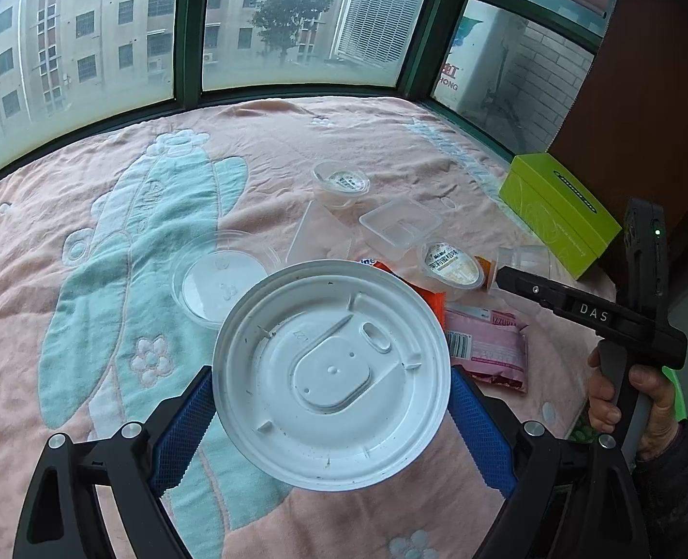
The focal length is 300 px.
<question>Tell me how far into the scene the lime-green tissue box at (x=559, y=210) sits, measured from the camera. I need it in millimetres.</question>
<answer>About 363 mm.</answer>
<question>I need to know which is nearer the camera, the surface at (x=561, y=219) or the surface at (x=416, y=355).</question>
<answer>The surface at (x=416, y=355).</answer>
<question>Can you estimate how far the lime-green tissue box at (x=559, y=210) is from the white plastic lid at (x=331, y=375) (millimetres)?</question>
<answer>About 444 mm.</answer>
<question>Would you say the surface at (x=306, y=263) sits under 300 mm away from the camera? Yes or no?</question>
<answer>Yes.</answer>
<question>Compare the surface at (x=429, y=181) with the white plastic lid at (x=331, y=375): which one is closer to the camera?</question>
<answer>The white plastic lid at (x=331, y=375).</answer>
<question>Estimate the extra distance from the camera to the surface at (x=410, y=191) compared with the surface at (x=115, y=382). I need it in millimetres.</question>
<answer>About 224 mm.</answer>
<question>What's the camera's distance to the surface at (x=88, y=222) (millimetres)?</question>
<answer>About 241 mm.</answer>
